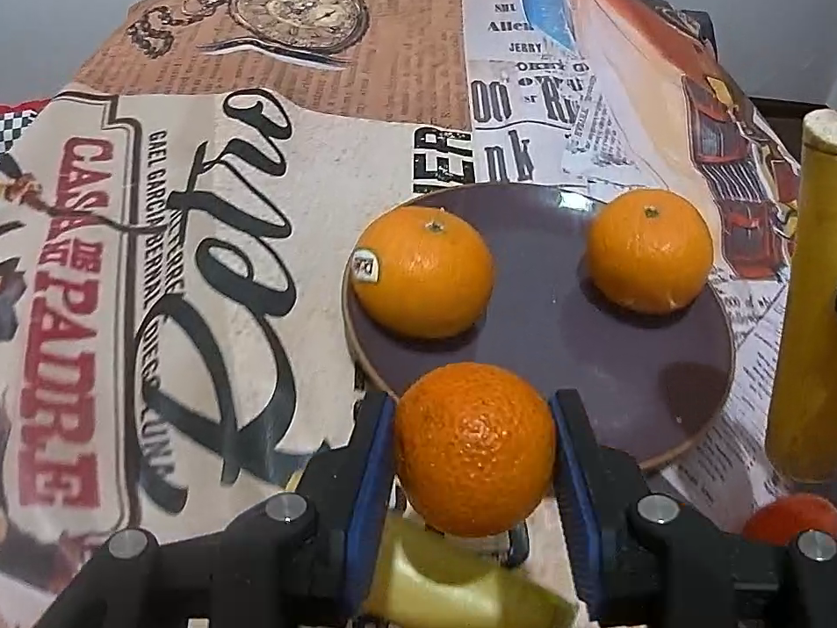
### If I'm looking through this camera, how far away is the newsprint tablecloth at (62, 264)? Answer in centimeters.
around 22.0 centimeters

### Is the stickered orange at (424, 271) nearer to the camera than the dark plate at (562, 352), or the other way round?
the stickered orange

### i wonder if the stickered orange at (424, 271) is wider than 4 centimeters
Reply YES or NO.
YES

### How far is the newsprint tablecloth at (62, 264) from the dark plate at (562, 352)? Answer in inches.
around 10.2 inches

